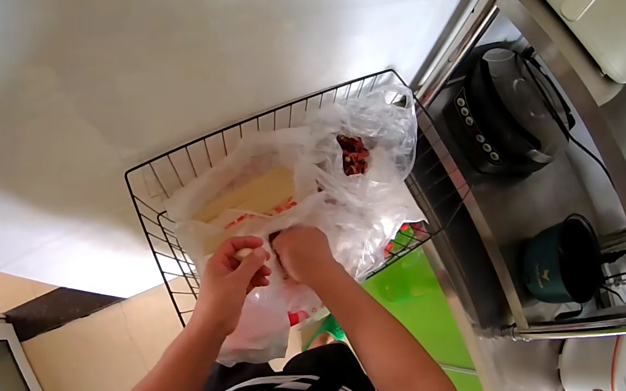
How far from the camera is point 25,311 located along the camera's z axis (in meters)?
0.948

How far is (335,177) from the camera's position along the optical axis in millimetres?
509

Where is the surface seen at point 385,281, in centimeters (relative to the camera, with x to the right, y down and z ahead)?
(29.6, 33.8, 128.9)

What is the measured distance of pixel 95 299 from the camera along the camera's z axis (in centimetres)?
109.6

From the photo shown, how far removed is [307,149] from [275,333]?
28.8 centimetres

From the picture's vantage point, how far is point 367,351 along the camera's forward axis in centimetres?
37.9

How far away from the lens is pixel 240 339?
0.455 meters

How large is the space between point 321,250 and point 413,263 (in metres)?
0.830

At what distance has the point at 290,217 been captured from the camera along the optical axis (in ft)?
1.641

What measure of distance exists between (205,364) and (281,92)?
0.385 metres

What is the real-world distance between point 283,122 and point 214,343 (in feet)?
1.131

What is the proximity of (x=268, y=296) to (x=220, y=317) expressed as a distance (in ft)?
0.438

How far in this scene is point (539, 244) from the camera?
0.554 meters

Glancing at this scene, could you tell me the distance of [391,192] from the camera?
56.3 centimetres

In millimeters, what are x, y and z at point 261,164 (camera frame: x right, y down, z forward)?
(-86, -52, 555)

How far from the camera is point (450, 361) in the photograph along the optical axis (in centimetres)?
175.3

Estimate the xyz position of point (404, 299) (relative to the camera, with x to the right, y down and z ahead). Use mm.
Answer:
(406, 444, 1377)

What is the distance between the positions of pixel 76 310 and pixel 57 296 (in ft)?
0.341
